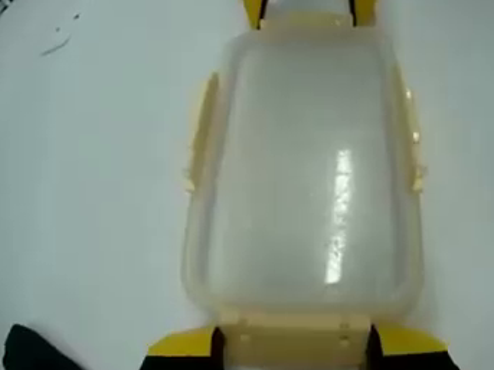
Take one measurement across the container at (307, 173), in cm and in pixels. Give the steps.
True span ≈ 11.2 cm
Edges: (192, 192), (418, 192)
Apparent span = 418 - 192 = 226 px
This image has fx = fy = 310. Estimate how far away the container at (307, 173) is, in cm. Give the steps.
Distance = focal length · true span / apparent span = 310 · 11.2 / 226 = 15.4 cm
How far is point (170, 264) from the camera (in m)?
0.14
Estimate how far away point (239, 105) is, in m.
0.17
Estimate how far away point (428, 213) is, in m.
0.14
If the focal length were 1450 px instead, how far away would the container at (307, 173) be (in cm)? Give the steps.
Distance = focal length · true span / apparent span = 1450 · 11.2 / 226 = 71.9 cm
